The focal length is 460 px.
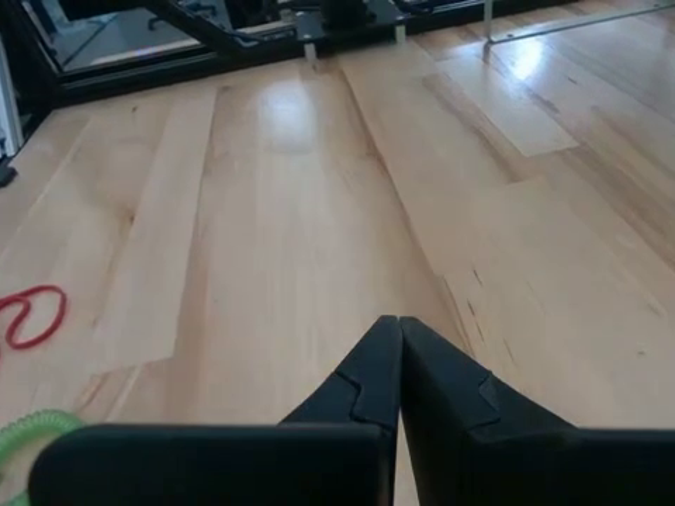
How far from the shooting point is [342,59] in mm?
515

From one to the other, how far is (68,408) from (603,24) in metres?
0.584

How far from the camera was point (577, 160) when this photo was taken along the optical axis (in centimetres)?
29.5

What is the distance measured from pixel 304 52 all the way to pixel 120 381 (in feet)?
1.442

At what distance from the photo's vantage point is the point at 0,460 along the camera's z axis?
0.201 metres

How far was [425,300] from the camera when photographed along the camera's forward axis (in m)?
0.228

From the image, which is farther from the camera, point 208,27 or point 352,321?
point 208,27

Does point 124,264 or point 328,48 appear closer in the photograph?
point 124,264

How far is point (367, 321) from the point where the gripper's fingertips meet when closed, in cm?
11.7

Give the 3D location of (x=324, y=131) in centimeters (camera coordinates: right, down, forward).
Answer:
(-1.1, -10.3, 38.7)

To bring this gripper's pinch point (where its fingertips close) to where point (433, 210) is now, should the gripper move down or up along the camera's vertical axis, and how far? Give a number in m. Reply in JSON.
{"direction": "up", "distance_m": 0.046}

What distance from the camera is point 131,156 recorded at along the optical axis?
41.3cm

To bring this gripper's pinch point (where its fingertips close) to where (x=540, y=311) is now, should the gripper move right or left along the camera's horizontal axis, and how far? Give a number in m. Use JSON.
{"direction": "right", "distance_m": 0.080}

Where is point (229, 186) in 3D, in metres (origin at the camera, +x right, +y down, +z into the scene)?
(-0.080, -0.050, 0.345)

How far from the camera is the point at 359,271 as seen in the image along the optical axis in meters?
0.251

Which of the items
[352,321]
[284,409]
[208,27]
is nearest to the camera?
[284,409]

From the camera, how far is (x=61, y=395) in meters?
0.223

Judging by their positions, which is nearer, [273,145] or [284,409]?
[284,409]

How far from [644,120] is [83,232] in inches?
16.25

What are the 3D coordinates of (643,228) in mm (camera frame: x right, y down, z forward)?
(167, -13, 238)

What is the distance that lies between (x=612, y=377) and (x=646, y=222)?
10.9cm

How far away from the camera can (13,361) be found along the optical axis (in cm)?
24.6

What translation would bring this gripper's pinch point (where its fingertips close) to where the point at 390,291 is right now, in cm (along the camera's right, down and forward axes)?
(1.1, 0.1, 12.8)

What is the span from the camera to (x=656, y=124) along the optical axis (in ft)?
1.025

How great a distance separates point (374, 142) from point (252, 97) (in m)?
0.176

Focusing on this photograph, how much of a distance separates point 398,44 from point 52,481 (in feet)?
1.834

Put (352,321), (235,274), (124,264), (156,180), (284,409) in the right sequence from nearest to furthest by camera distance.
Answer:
(284,409)
(352,321)
(235,274)
(124,264)
(156,180)
